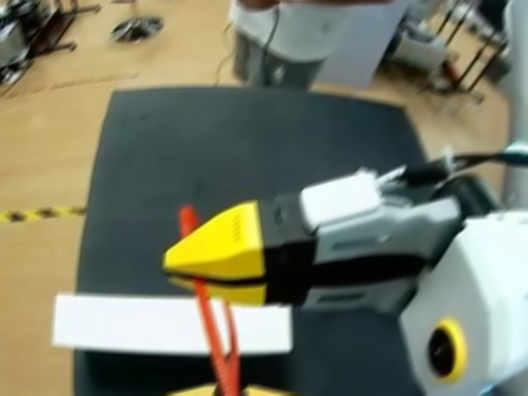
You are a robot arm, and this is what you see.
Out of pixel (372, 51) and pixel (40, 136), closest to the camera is pixel (40, 136).
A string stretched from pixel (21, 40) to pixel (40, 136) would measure 3 ft.
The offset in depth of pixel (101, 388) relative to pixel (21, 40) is -4 ft.
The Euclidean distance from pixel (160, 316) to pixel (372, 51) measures 6 ft.
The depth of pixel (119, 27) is 6 ft.
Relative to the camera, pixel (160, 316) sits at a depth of 1 ft.
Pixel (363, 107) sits 2 ft from the camera.
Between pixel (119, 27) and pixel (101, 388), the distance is 8 ft.
